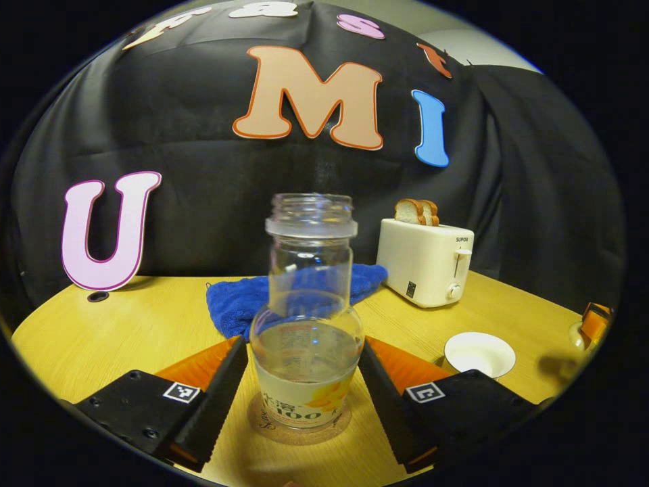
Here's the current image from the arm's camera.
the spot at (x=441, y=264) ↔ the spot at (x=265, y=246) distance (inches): 14.2
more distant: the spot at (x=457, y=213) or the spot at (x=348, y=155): spot at (x=457, y=213)
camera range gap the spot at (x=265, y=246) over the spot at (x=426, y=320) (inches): 5.7
